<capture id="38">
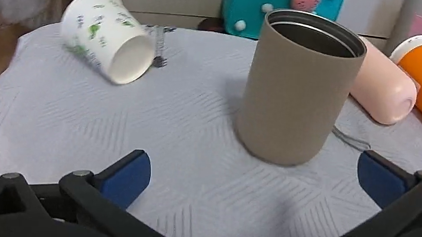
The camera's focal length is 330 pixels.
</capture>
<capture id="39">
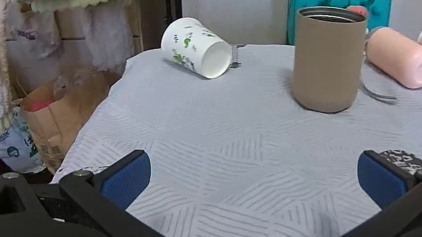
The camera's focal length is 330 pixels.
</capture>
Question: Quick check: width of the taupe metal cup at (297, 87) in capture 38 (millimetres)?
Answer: approx. 71 millimeters

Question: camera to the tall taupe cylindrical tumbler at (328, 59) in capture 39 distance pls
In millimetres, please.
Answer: approx. 319 millimeters

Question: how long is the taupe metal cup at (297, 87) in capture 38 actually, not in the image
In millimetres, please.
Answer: approx. 120 millimeters

